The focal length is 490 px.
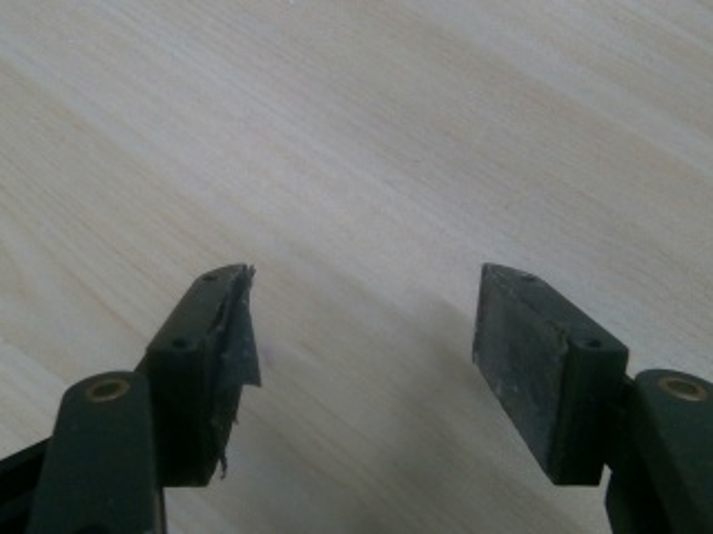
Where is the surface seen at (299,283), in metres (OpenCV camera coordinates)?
(-0.016, 0.005, 0.130)

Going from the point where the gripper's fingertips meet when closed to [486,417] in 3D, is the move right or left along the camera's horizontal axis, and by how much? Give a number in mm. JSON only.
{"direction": "right", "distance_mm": 33}

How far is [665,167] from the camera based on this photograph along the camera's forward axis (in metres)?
0.14

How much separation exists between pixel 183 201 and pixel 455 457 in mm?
99

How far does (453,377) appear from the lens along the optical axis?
0.415 feet

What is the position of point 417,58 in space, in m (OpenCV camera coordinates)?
(0.017, -0.060, 0.141)

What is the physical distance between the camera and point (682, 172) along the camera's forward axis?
0.448 feet

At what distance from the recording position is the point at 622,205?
0.14 metres

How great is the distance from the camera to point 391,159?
0.14 m

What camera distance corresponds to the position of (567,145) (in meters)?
0.14

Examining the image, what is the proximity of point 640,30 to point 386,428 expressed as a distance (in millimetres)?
132

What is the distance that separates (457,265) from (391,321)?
2.3 centimetres

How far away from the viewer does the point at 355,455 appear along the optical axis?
12.3 cm

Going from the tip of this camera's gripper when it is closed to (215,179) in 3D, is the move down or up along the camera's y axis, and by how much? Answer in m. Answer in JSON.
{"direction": "up", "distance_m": 0.033}

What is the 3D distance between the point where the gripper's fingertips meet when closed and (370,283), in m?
0.02

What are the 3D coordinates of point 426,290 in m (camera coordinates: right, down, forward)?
(0.018, 0.006, 0.130)

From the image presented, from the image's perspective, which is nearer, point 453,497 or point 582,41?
point 453,497

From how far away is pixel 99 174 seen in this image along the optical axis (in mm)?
134

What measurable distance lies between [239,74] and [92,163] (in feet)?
0.16

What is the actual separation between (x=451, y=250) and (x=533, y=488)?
0.206ft

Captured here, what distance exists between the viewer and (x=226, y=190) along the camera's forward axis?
13.4 cm

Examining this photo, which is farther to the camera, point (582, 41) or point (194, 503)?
point (582, 41)

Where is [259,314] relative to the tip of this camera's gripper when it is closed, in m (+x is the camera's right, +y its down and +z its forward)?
(-0.026, 0.004, 0.015)

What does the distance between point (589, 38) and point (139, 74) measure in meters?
0.13
